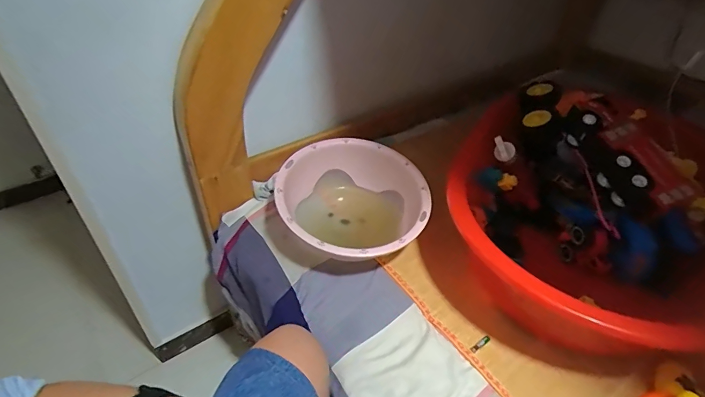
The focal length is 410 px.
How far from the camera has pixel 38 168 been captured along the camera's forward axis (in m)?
1.677

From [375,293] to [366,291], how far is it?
0.018 m

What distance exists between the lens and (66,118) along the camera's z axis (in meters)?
0.835

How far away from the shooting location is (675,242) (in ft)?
2.331

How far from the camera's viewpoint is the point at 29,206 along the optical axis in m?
1.774

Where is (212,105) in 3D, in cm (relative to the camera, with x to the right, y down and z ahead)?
(-25.9, -17.2, 74.7)

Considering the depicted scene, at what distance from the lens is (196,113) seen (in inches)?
29.07

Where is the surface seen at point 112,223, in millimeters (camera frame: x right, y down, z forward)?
(-654, 68, 1106)

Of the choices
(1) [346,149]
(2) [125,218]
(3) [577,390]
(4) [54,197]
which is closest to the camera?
(3) [577,390]

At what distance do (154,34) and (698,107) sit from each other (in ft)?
4.736

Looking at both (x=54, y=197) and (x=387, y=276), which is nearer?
(x=387, y=276)

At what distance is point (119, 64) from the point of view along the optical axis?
0.703 m

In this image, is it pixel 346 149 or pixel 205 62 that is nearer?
pixel 205 62

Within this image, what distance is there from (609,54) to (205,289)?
1.466m

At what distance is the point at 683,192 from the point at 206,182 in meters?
0.925

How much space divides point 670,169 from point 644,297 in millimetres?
252

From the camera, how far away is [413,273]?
0.799 meters

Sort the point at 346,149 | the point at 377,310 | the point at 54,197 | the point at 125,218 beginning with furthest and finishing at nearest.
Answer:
the point at 54,197 → the point at 125,218 → the point at 346,149 → the point at 377,310

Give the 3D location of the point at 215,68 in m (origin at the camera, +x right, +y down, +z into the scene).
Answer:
(-0.232, -0.221, 0.689)

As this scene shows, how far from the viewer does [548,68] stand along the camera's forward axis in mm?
1362

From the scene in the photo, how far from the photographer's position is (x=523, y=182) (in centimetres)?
90.8

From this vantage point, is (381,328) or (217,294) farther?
(217,294)

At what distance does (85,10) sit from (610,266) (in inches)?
36.10
